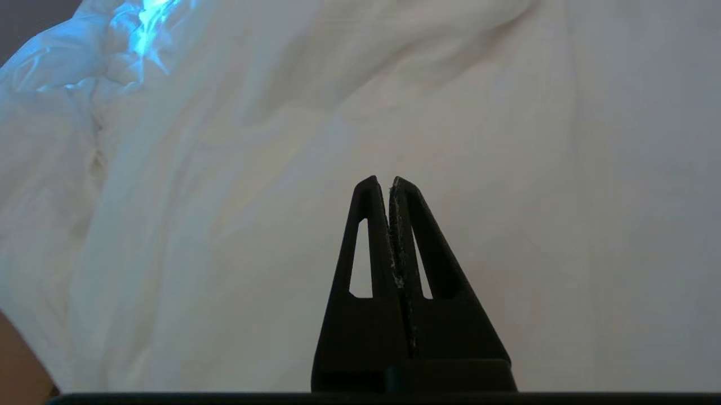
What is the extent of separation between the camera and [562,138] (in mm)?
260

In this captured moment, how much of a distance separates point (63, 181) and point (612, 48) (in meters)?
0.73

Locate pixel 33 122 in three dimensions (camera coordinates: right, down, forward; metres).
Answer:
(-0.558, -0.142, 0.598)

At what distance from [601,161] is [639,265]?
0.07m

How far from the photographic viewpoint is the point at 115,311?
16.30 inches

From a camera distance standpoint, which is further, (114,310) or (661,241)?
(114,310)

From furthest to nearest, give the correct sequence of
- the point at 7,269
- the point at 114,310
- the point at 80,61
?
the point at 80,61
the point at 7,269
the point at 114,310

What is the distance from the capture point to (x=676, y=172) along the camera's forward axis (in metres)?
0.21

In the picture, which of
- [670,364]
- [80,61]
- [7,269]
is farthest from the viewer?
[80,61]

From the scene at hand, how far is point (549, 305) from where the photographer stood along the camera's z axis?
22.5cm

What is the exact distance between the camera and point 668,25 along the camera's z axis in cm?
24.6

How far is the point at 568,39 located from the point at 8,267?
81.3 cm

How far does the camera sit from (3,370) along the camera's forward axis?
576mm

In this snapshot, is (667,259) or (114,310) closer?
(667,259)

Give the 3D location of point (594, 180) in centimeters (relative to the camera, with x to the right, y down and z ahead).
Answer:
(15.5, -1.8, 23.8)

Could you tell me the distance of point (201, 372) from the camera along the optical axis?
255 mm

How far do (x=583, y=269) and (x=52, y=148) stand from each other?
748 mm

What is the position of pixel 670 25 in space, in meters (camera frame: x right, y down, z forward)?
(0.213, -0.126, 0.246)

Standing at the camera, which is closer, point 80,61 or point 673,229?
point 673,229

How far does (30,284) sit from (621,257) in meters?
0.75

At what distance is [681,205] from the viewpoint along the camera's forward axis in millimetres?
206

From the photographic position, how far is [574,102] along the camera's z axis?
26.6cm

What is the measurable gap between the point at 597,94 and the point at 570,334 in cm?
17.2
